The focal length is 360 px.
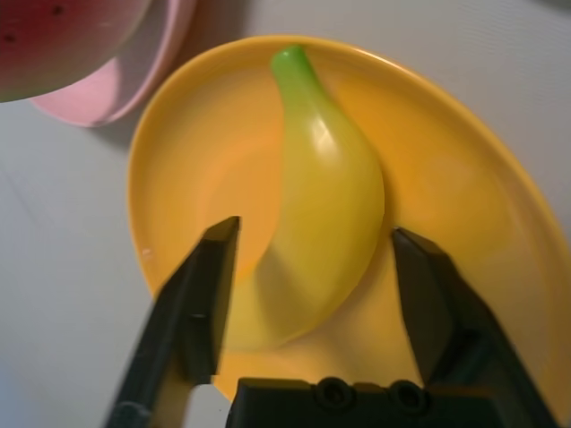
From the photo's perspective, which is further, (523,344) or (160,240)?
(160,240)

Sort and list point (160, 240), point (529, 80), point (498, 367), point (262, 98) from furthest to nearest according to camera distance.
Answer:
1. point (160, 240)
2. point (262, 98)
3. point (529, 80)
4. point (498, 367)

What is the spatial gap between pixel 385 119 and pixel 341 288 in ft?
0.192

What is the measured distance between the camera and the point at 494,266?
0.115m

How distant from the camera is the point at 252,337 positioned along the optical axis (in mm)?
150

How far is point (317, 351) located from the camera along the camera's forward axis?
17.3cm

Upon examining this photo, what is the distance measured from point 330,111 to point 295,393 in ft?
0.275

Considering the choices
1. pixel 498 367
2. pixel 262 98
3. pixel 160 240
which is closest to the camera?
pixel 498 367

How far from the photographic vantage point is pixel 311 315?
127 mm

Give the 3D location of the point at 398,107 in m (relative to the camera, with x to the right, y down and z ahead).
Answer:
(0.036, -0.034, 0.114)

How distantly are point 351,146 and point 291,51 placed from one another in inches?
1.52

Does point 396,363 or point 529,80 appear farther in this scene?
point 396,363

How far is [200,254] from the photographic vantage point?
0.312 feet

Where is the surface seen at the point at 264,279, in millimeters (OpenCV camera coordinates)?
(-8, 25, 135)

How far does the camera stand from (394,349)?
15.0cm

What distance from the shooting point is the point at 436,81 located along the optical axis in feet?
0.349

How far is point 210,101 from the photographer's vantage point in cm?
14.9

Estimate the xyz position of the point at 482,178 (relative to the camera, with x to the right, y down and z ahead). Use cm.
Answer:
(6.1, -1.1, 10.8)

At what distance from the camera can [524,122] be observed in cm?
9.8

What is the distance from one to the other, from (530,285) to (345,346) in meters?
0.083

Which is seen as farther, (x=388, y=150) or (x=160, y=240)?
(x=160, y=240)

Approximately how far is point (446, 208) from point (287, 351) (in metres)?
0.112

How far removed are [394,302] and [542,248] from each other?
56mm
